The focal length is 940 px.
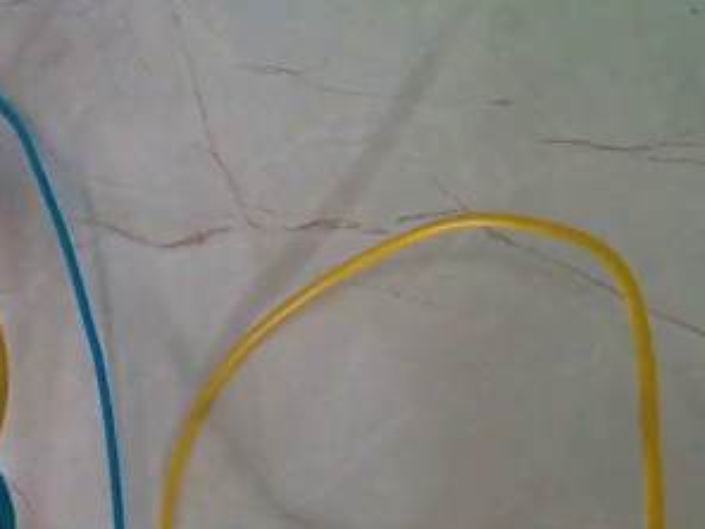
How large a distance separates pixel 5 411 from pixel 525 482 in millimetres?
94

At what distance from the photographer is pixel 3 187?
6.89 inches

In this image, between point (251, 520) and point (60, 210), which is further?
point (60, 210)

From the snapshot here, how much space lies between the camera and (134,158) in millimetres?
168

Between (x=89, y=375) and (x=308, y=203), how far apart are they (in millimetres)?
50

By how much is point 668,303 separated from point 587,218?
17 mm

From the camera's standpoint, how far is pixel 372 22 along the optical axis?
159 millimetres

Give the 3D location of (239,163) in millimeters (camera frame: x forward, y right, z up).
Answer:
(162, -20, 17)

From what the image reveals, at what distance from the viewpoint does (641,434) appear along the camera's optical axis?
0.445ft

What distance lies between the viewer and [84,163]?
17.1 centimetres

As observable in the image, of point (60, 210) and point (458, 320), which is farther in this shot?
point (60, 210)

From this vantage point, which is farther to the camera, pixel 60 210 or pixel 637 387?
pixel 60 210

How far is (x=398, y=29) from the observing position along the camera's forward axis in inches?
6.20

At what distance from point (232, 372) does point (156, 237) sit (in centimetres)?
2.8

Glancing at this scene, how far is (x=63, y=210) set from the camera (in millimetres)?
170

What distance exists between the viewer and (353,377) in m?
0.149

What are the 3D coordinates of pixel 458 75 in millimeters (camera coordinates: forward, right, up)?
(153, 16, 29)

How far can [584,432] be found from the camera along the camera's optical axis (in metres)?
0.138

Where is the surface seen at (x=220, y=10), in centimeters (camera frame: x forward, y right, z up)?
(16.8, -2.3, 4.4)

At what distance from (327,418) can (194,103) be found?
60 mm

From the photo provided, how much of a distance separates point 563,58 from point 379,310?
0.047m
